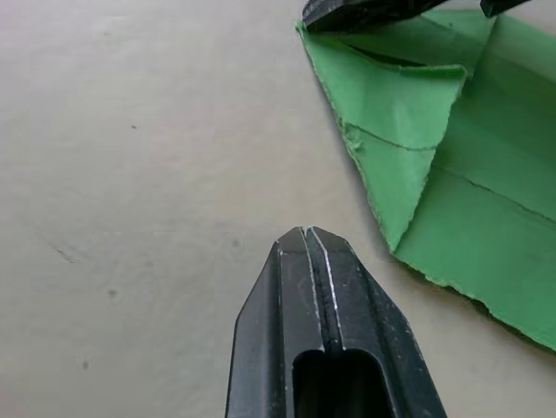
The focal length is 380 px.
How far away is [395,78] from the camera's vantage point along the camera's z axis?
0.139m

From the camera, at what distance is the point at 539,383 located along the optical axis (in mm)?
102

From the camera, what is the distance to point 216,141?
11.9 centimetres

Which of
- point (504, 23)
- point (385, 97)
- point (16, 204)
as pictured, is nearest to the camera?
point (16, 204)

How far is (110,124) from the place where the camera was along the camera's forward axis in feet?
0.373

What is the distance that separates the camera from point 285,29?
150 mm

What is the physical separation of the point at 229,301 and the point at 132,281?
24mm

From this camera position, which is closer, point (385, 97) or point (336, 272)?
point (336, 272)

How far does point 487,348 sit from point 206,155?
3.82 inches

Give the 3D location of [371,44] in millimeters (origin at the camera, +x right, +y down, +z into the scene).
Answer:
(36, -63, 147)

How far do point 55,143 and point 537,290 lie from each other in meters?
0.147

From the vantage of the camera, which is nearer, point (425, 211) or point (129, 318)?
point (129, 318)

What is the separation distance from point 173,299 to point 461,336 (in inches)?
3.07

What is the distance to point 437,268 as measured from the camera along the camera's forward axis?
0.110 metres

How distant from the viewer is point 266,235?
107 millimetres

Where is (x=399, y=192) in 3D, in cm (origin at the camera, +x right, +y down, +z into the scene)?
(3.5, -0.5, 10.8)

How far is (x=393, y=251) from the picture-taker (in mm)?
108

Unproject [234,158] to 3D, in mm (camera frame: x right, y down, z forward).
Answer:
(-13, -15, 117)

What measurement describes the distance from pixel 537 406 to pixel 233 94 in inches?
5.04

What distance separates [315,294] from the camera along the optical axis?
0.066m

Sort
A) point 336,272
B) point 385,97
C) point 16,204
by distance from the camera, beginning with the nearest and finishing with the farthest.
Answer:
point 336,272, point 16,204, point 385,97

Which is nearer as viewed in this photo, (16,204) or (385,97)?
(16,204)

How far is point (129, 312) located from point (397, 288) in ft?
0.234
